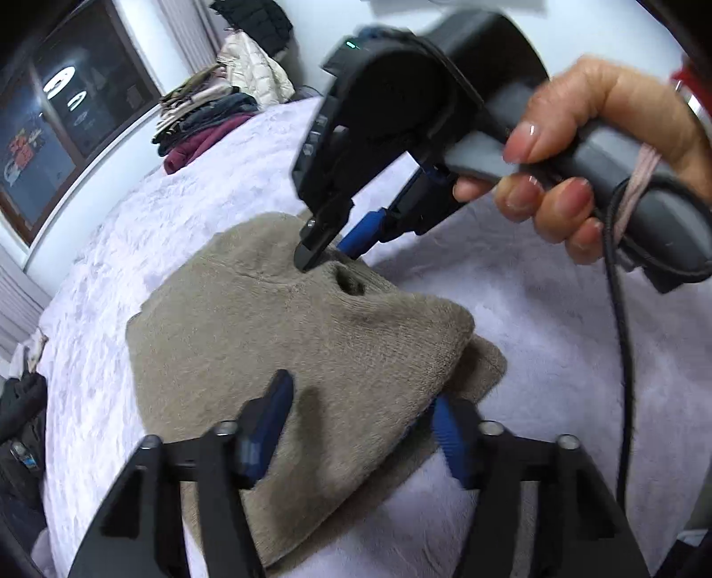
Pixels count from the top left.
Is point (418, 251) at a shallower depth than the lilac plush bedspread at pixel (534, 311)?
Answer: no
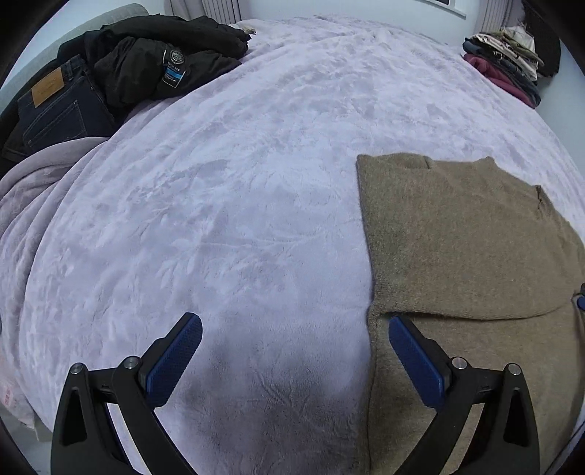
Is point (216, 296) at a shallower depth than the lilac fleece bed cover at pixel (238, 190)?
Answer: yes
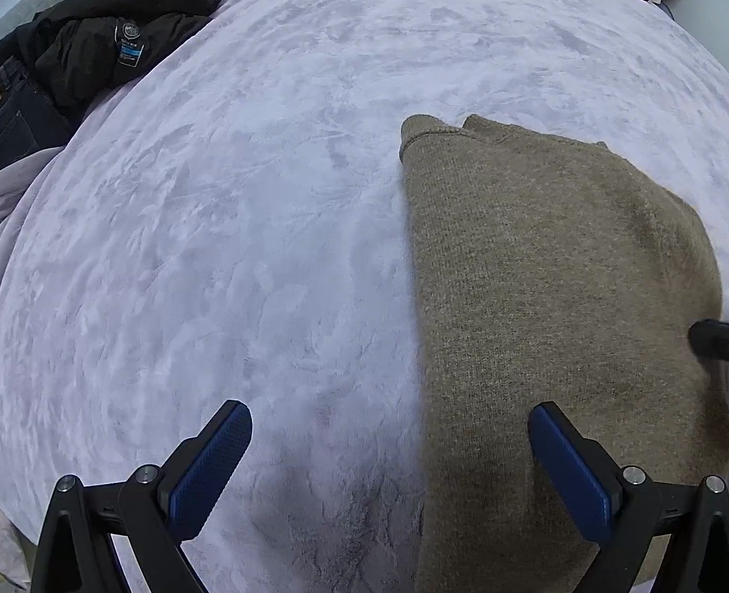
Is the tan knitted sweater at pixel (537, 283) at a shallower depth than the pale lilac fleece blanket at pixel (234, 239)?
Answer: yes
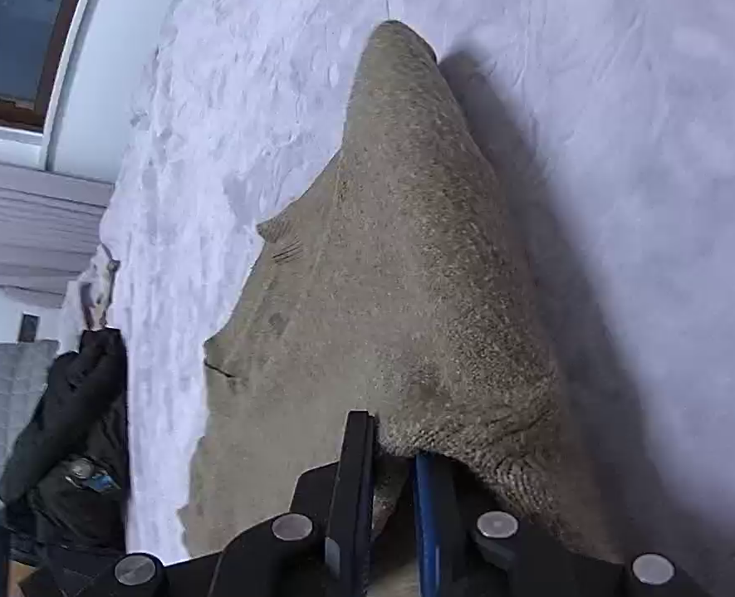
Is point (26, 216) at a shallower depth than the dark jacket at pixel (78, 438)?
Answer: no
